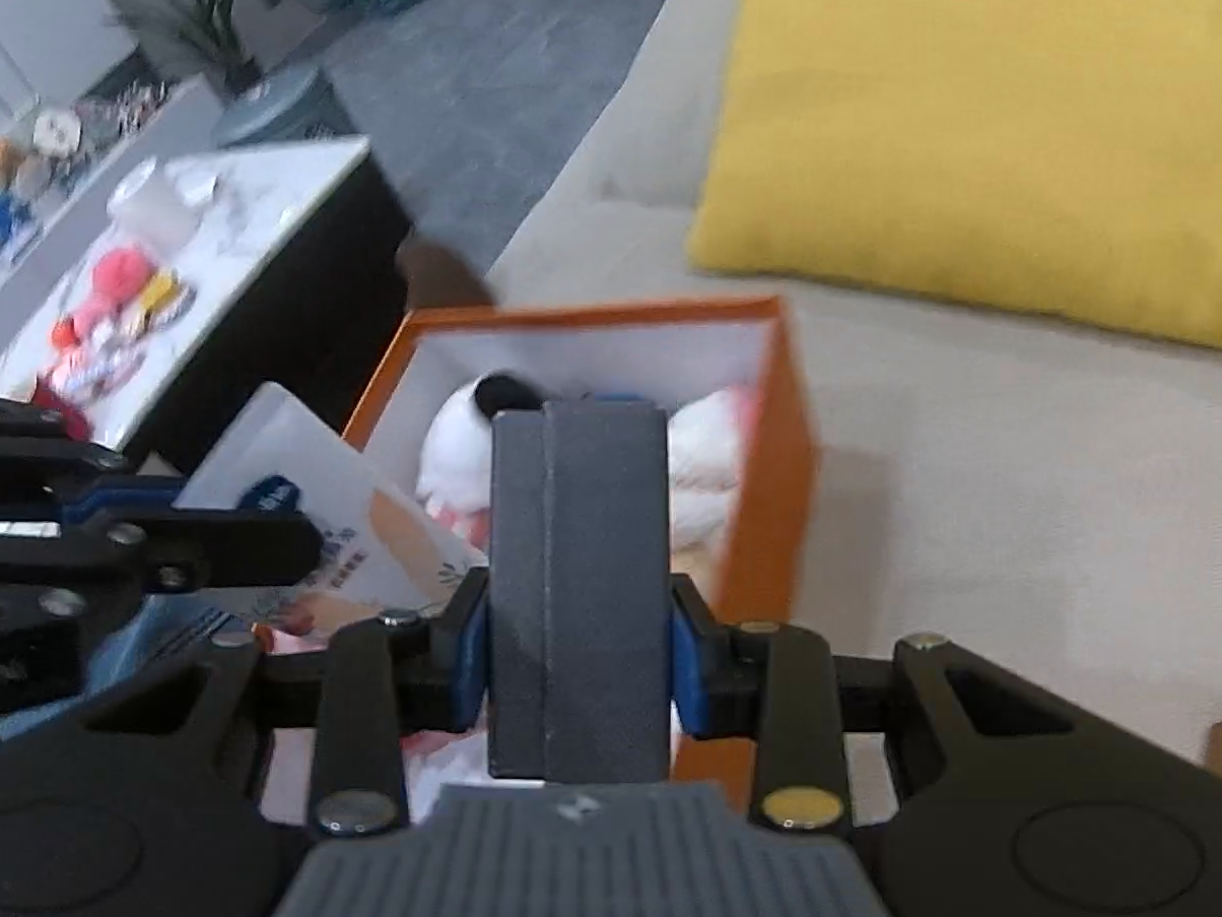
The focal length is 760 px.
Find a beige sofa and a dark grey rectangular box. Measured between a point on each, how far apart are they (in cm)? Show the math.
Beige sofa: pixel (1001, 497), depth ≈ 35.6 cm
Dark grey rectangular box: pixel (575, 590), depth ≈ 11.5 cm
Gap across the image ≈ 22.0 cm
Depth gap = 35.6 - 11.5 = 24.1 cm
Straight-line distance = sqrt(gap across the image^2 + depth gap^2) = sqrt(22.0^2 + 24.1^2) = 32.6 cm
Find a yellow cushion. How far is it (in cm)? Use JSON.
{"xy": [1001, 101], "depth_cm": 34.3}
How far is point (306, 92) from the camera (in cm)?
115.5
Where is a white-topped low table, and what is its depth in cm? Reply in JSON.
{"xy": [209, 263], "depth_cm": 85.0}
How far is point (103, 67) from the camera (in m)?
1.901
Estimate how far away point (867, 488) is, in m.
0.387
